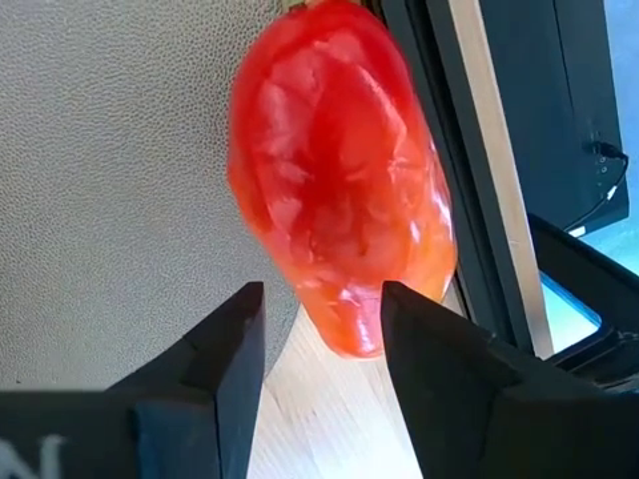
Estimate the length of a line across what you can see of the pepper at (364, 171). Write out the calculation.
Real span ≈ 5.7 cm
Edge pixels: (242, 213), (435, 148)
Apparent span = sqrt((435 - 242)^2 + (213 - 148)^2) = 204 px
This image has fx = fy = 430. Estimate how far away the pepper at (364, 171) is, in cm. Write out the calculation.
Distance from the camera = focal length * real span / apparent span = 430 * 5.7 / 204 = 12.0 cm
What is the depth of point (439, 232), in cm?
12.5
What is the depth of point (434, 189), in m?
0.120
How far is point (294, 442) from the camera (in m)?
0.216
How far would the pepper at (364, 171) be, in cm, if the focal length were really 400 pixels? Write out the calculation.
Distance from the camera = focal length * real span / apparent span = 400 * 5.7 / 204 = 11.2 cm
